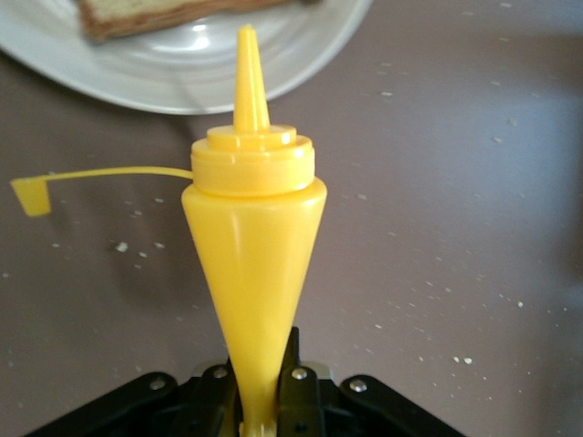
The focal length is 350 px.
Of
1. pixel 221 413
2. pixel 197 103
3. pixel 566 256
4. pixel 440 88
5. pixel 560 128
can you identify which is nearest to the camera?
pixel 221 413

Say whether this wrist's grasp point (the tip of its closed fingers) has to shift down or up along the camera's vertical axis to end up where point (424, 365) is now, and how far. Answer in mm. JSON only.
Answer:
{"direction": "down", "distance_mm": 72}

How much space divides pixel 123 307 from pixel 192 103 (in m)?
0.119

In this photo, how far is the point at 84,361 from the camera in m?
0.196

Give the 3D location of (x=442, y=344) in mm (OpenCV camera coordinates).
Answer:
(135, 114, 320)

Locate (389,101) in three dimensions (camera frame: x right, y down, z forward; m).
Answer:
(0.061, -0.076, 0.225)

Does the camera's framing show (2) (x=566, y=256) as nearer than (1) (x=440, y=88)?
No

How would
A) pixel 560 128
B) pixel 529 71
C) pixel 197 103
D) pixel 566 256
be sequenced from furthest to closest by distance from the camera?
1. pixel 566 256
2. pixel 560 128
3. pixel 529 71
4. pixel 197 103

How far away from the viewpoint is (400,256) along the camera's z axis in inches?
10.54

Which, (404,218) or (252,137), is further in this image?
(404,218)

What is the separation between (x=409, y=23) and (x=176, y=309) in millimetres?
225

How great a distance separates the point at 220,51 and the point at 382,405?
0.526 ft

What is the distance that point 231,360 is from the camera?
4.72 inches

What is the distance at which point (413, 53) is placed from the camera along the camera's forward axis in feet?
0.727

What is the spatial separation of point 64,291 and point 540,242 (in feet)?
1.273

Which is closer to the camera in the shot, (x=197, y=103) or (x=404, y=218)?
(x=197, y=103)

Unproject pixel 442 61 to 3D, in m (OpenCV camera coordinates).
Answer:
(0.098, -0.105, 0.232)

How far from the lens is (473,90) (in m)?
0.249

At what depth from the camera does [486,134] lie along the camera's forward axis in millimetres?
267

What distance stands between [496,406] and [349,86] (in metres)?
0.392

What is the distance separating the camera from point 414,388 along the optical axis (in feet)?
1.059

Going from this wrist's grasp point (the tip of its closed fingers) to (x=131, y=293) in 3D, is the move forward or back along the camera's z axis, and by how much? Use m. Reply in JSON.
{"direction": "forward", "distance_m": 0.032}

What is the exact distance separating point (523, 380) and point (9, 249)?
1.612 feet

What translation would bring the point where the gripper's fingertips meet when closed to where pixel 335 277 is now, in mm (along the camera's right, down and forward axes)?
(40, -19, 85)

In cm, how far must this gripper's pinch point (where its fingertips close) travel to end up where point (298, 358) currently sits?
3.4

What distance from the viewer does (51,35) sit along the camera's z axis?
5.33 inches

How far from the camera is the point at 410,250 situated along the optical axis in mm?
270
